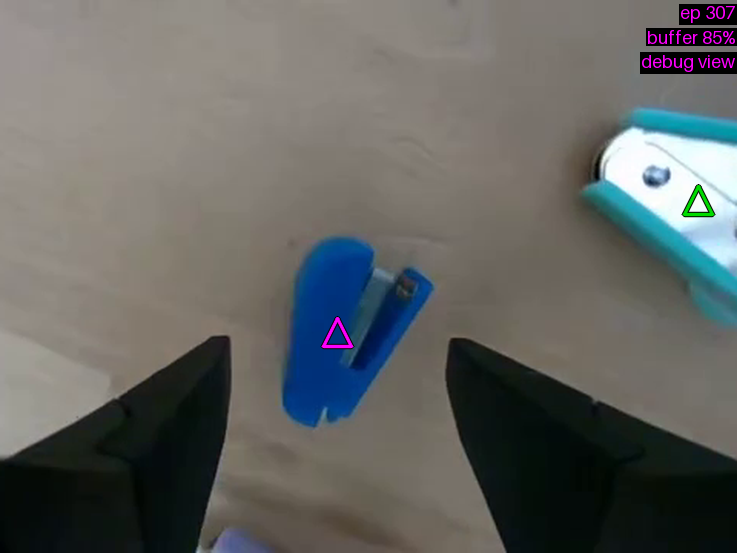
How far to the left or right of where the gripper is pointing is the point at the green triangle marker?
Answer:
Right 0.068 m.
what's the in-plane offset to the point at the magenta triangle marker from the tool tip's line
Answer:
Left 0.003 m, up 0.009 m.
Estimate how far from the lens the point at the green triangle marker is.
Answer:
About 0.097 m.
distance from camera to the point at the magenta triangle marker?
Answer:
About 0.102 m.
